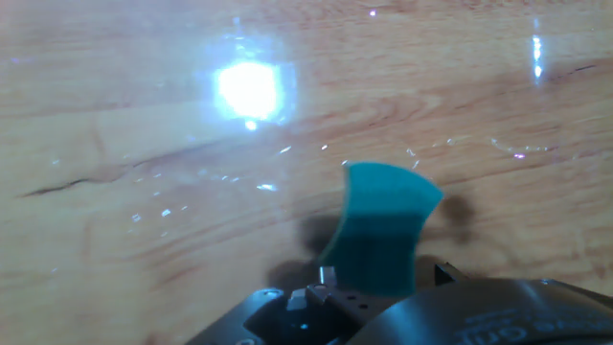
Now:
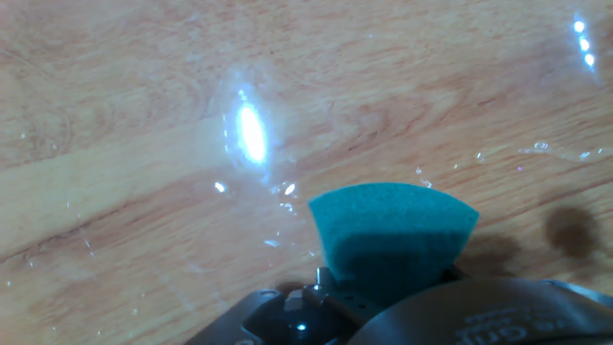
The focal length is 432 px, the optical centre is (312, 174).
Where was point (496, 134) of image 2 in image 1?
[462, 128]
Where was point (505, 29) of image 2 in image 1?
[480, 61]
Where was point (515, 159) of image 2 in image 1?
[471, 146]
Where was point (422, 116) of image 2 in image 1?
[418, 110]
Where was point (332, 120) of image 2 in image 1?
[362, 104]
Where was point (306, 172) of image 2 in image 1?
[340, 135]
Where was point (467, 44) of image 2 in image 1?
[454, 68]
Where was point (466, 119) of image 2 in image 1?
[445, 116]
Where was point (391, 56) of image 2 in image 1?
[405, 68]
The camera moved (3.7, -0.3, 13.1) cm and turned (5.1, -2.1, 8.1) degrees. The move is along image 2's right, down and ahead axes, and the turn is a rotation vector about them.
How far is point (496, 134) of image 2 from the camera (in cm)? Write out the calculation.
In image 1: (462, 128)
Lens distortion: small
With the camera's turn undone = (462, 128) rotated by (-5.1, 2.1, -8.1) degrees = (473, 144)
Shift in x = 473 - 496 = -23 px
Pixels from centre = 473 - 312 = 161 px
Depth = (focal length * move right - pixels from centre * move ahead) / shift = (432 * 3.7 - 161 * 13.1) / (-23) = (1598.4 - 2109.1) / (-23) = -510.7 / (-23) = 22.2 cm
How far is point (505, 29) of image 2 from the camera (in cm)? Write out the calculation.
In image 1: (480, 61)
Lens distortion: small
With the camera's turn undone = (480, 61) rotated by (-5.1, 2.1, -8.1) degrees = (480, 77)
Shift in y = 77 - 29 = 48 px
Pixels from centre = 77 - 174 = -97 px
Depth = (focal length * move down - pixels from centre * move ahead) / shift = (432 * (-0.3) - (-97) * 13.1) / 48 = (-129.6 - (-1270.7)) / 48 = 1141.1 / 48 = 23.8 cm
